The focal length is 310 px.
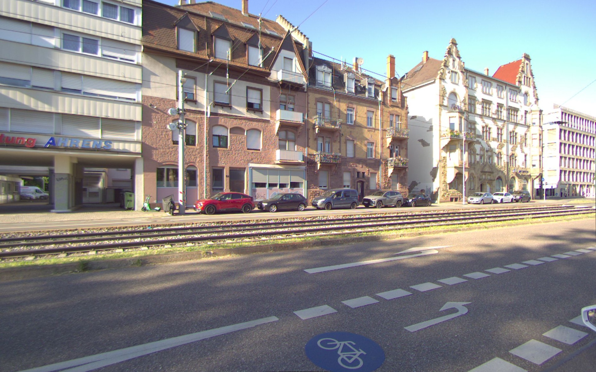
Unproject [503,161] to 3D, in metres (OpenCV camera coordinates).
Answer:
(33.47, -4.24, 50.25)

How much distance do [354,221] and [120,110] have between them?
18.8 m

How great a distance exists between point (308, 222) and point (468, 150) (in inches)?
1586

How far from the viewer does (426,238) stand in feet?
28.7

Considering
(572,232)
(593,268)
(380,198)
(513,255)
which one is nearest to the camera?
(593,268)

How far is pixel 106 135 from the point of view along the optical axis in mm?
21949

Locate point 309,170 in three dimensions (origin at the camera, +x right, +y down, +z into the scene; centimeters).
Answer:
(98, -167, 3076)

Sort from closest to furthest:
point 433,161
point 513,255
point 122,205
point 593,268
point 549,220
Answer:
1. point 593,268
2. point 513,255
3. point 549,220
4. point 122,205
5. point 433,161

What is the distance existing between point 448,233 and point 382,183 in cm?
2642

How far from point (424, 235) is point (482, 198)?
3530 centimetres

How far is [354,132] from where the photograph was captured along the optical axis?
33818mm

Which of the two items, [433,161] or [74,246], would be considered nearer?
[74,246]

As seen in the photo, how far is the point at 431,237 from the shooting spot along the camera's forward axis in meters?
9.08

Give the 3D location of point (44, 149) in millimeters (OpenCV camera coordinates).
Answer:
(-16810, -2467, 20064)

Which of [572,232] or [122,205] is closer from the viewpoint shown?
[572,232]

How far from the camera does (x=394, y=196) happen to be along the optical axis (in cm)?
3016

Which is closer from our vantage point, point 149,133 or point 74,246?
point 74,246

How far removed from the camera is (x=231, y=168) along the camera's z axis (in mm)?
26918

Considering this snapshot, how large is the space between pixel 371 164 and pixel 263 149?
13.5m

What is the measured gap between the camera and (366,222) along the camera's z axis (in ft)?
45.7

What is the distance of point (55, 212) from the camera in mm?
19423

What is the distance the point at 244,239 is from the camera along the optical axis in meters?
9.27

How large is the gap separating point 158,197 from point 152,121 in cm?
564
